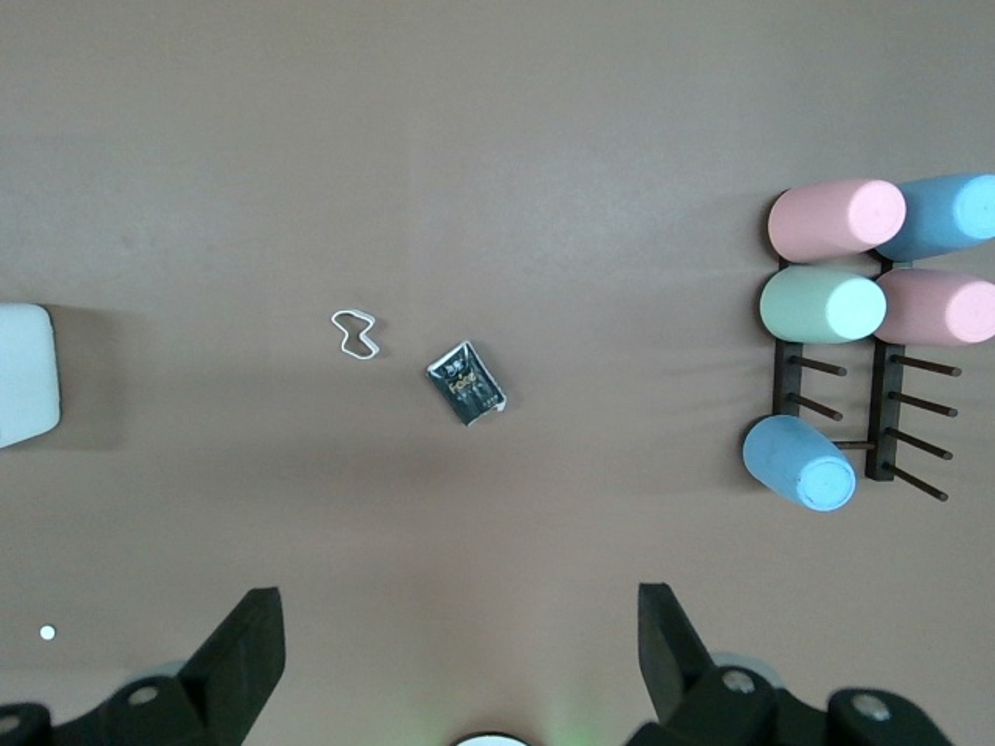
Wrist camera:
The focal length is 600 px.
What is the true length of the black foil packet, not its size in pixels (m)? Leave out the unit.
Answer:
0.076
What's the minimum gripper opening that fits around the black foil packet (m)? Leave out the unit.
Answer:
0.053
Between the black foil packet seen at (468,383) and the black rack seen at (885,412), how far is it (m)? Leave out the unit.
Answer:
0.450
